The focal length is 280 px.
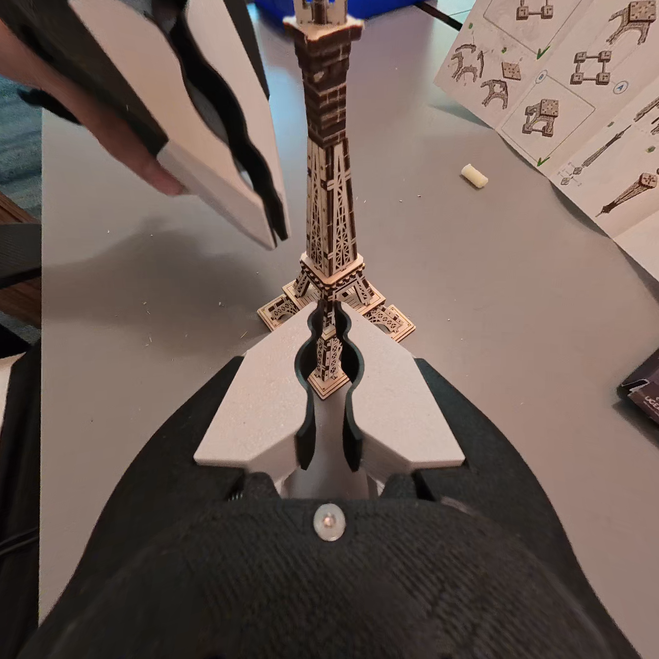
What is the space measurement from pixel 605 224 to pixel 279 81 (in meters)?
0.404

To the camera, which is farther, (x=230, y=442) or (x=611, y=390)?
(x=611, y=390)

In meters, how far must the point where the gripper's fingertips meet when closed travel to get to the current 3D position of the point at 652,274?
0.246

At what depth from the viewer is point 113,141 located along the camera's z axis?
116 mm

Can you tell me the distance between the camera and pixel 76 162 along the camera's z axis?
304 millimetres

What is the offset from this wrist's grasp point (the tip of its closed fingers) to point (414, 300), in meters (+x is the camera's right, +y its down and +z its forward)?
(0.065, -0.008, 0.059)

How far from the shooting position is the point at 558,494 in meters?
0.153

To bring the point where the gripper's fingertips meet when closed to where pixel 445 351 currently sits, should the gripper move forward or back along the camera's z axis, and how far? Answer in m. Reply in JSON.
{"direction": "forward", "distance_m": 0.039}

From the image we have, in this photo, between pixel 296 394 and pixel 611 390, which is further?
pixel 611 390

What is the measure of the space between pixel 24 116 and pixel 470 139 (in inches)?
110.35

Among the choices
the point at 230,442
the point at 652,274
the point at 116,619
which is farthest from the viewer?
the point at 652,274

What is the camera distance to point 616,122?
222mm

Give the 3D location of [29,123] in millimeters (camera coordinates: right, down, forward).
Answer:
(-1877, -1289, 1729)

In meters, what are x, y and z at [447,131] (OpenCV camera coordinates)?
(0.129, -0.216, 0.303)

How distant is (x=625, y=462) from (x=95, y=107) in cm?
31.4

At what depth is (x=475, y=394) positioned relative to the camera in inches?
7.02

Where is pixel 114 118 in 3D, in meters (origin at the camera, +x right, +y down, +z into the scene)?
(-0.088, -0.087, 0.114)

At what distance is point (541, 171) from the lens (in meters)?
0.267

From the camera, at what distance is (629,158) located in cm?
21.5

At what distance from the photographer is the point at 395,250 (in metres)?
0.234

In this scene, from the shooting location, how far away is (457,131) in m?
0.303

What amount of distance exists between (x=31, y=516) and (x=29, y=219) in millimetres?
895

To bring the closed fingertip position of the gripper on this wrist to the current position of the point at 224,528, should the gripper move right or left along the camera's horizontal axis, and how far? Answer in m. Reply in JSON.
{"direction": "left", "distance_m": 0.019}

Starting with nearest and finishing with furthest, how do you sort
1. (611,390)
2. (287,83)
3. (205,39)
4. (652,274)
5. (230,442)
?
(230,442) → (205,39) → (611,390) → (652,274) → (287,83)

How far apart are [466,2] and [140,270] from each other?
0.663 metres

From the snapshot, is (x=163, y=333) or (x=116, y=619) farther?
(x=163, y=333)

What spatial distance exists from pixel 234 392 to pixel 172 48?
134 mm
